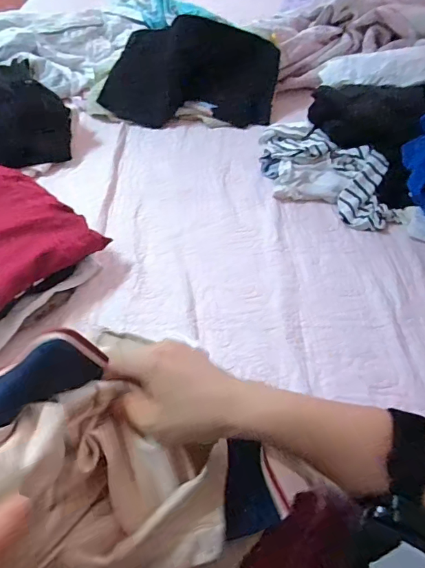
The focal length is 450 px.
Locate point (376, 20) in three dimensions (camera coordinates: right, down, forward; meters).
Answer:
(0.402, -0.646, 1.011)

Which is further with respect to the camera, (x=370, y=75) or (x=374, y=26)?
(x=374, y=26)

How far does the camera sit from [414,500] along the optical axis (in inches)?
12.46

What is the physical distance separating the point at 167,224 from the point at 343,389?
0.336 meters

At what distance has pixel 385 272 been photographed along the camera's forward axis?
1.962 ft

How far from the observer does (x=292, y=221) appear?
2.218 ft

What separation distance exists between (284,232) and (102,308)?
277mm

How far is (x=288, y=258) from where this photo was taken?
0.615 metres

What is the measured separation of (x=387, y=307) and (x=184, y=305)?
0.251 m

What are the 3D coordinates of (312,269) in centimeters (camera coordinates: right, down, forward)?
(13.5, -2.1, 60.5)

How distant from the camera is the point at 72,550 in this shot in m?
0.310

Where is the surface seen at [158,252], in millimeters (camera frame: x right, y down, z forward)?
(-74, -45, 622)

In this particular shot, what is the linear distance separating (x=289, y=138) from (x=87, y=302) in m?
0.438

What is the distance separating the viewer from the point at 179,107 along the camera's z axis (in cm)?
88.1

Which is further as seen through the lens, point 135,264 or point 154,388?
point 135,264

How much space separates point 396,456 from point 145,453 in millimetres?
178

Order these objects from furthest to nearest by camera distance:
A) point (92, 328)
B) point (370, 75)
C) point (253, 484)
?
point (370, 75) > point (92, 328) > point (253, 484)

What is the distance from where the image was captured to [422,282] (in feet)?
1.922

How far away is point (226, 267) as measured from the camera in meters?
0.602

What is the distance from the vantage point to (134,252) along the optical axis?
24.40 inches

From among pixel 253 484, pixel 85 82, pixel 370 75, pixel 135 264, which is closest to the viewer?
pixel 253 484

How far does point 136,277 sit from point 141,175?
0.242 meters

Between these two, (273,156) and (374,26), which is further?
(374,26)
